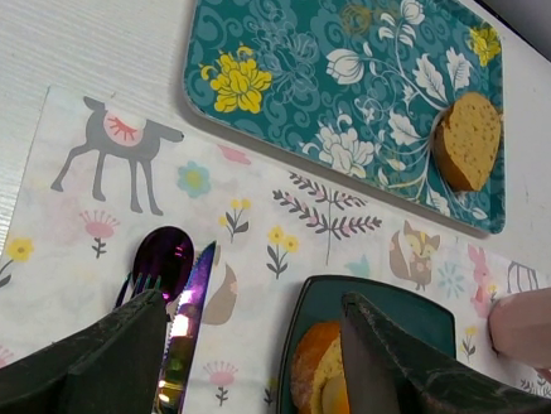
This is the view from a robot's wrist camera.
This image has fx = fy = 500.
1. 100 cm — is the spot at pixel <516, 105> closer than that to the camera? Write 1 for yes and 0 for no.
1
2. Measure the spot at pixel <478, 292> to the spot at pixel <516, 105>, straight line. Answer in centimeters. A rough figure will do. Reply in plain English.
The direct distance between the spot at pixel <478, 292> and the spot at pixel <516, 105> works out to 27 cm.
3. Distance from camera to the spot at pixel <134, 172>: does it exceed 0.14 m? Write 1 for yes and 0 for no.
1
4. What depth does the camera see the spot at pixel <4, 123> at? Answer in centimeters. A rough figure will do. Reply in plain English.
From where the picture was taken, the spot at pixel <4, 123> is about 30 cm away.
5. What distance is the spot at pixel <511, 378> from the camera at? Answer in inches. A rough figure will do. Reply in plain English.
From the lens, the spot at pixel <511, 378> is about 20 in away.
